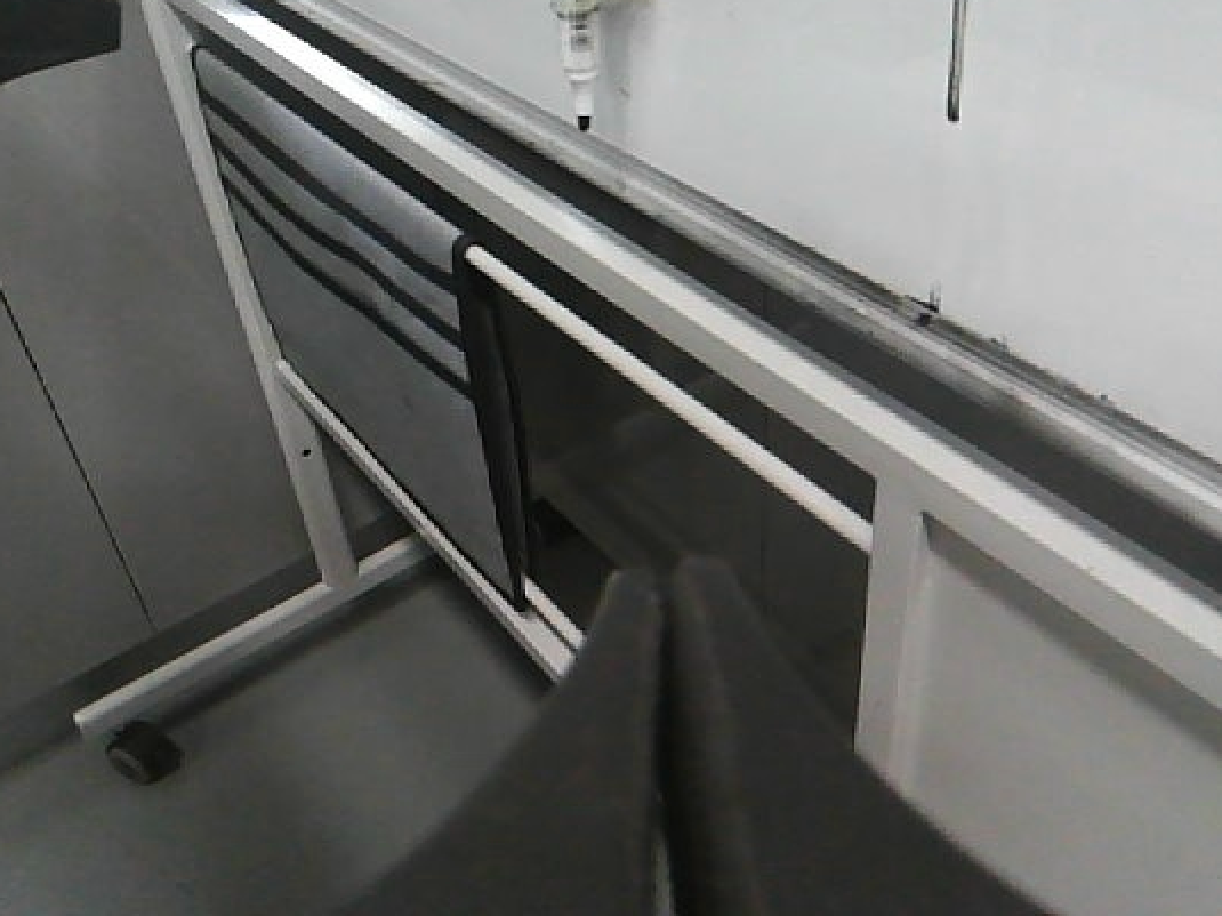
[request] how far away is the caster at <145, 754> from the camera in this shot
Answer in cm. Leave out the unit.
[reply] 119.5
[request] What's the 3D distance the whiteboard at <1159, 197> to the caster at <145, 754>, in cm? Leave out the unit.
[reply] 124.4
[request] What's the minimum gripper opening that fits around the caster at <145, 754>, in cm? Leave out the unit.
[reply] 6.6
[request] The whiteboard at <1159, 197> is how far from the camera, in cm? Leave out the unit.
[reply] 26.1
